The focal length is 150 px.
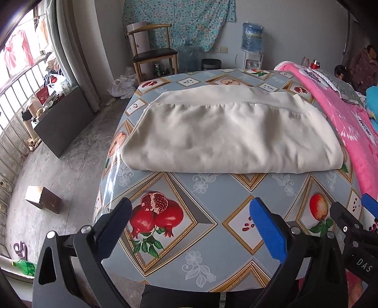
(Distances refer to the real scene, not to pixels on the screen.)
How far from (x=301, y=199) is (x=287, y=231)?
0.179m

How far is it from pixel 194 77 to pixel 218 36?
1368mm

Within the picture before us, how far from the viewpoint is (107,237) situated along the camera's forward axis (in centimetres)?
6.8

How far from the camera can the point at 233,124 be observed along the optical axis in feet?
0.884

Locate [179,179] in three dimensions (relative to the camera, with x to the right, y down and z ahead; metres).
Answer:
(-0.015, 0.030, 0.217)

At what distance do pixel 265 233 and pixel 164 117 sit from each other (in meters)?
0.266

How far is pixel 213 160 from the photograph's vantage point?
216mm

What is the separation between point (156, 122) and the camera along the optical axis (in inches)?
11.00

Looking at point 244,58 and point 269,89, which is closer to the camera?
point 269,89

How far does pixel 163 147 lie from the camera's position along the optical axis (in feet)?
0.801

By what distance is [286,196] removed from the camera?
0.619 feet

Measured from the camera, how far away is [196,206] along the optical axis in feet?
0.621

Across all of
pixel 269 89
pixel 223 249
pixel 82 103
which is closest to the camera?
pixel 223 249

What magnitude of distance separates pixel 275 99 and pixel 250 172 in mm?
256

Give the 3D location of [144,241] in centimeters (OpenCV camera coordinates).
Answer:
(-5.9, 10.8, 16.3)

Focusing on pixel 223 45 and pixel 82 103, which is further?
pixel 223 45

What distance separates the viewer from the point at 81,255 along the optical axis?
0.141ft
